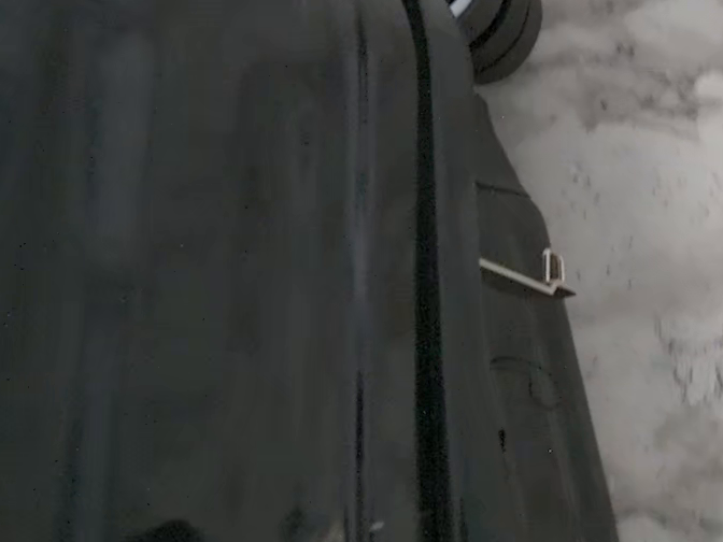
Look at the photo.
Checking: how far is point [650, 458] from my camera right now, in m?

0.236 m

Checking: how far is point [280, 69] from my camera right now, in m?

0.165 m

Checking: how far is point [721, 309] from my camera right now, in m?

0.219 m

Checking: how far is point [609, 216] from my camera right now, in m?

0.249 m

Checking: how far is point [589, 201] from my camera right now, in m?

0.255 m

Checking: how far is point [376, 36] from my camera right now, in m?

0.177 m

